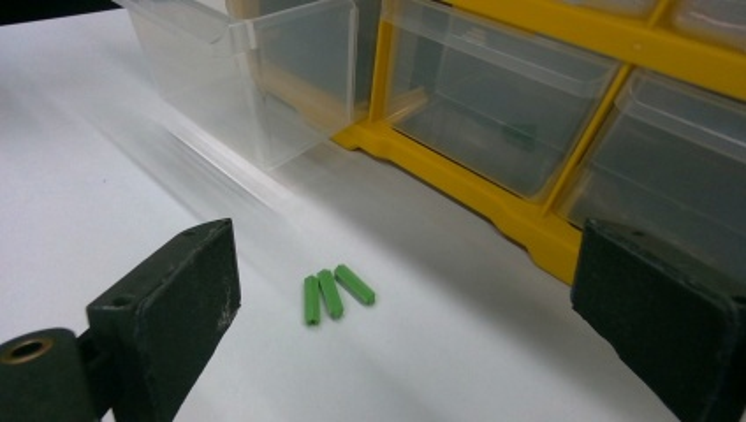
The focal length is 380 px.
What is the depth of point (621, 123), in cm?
16.1
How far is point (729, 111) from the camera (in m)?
0.129
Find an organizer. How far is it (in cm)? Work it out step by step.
Location: (495, 88)
Endpoints: (393, 70), (580, 132)
Apparent span = sqrt((580 - 393)**2 + (132 - 70)**2) = 197 px
Actual span ~ 10.7 cm
Depth = focal length * actual span / apparent span = 380 * 10.7 / 197 = 20.6 cm
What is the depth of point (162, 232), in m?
0.202
